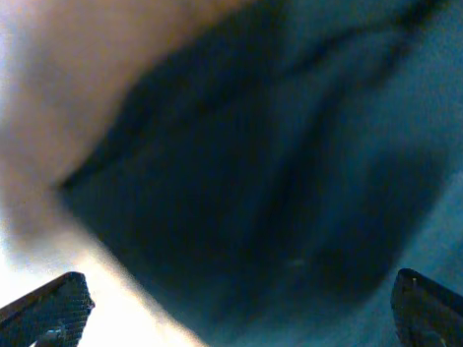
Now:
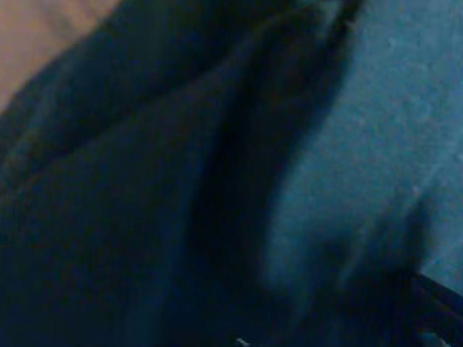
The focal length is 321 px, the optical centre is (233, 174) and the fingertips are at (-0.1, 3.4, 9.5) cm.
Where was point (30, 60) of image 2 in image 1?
[166, 38]
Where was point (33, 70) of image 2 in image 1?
[169, 46]
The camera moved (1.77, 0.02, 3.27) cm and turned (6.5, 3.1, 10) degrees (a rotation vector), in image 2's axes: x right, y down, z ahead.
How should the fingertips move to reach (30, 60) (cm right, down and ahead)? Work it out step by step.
Match in image 1: (166, 38)
Lens distortion: small
Without the rotation = (166, 38) rotated by (-6.5, -3.1, -10) degrees = (132, 92)
Shift in x = 132 − 30 = 102 px
Pixels from centre = 132 − 233 = -101 px
Depth = (focal length × move right − pixels from centre × move ahead) / shift = (321 × 1.77 − (-101) × 3.27) / 102 = (568.17 − (-330.27)) / 102 = 898.44 / 102 = 8.8 cm
Right of the camera = (x − centre x) × depth / focal length = (30 − 233) × 8.8 / 321 = -5.6 cm
Down from the camera = (y − centre y) × depth / focal length = (60 − 174) × 8.8 / 321 = -3.1 cm
From the fingertips = (right, down, depth) − fingertips = (-5.6, -3.1, 8.8) − (-0.1, 3.4, 9.5) = (-5.5, -6.5, -0.7) cm
Is that point where the fingertips would close? no
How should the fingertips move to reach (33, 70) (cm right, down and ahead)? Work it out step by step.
Match in image 1: (169, 46)
Lens distortion: small
Without the rotation = (169, 46) rotated by (-6.5, -3.1, -10) degrees = (136, 99)
Shift in x = 136 − 33 = 103 px
Pixels from centre = 136 − 233 = -97 px
Depth = (focal length × move right − pixels from centre × move ahead) / shift = (321 × 1.77 − (-97) × 3.27) / 103 = (568.17 − (-317.19)) / 103 = 885.36 / 103 = 8.6 cm
Right of the camera = (x − centre x) × depth / focal length = (33 − 233) × 8.6 / 321 = -5.4 cm
Down from the camera = (y − centre y) × depth / focal length = (70 − 174) × 8.6 / 321 = -2.8 cm
From the fingertips = (right, down, depth) − fingertips = (-5.4, -2.8, 8.6) − (-0.1, 3.4, 9.5) = (-5.3, -6.2, -0.9) cm
Is that point where the fingertips would close? no
